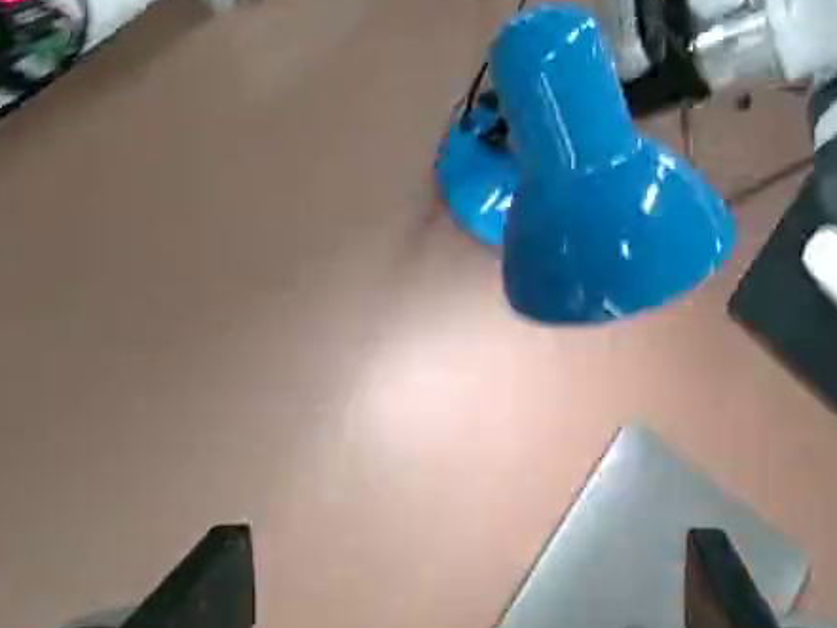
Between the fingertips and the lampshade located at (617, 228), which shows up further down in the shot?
The fingertips.
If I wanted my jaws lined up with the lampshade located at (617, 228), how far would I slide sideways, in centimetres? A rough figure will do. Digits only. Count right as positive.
5
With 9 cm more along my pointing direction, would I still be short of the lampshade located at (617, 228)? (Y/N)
Y.
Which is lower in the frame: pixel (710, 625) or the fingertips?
Pixel (710, 625).
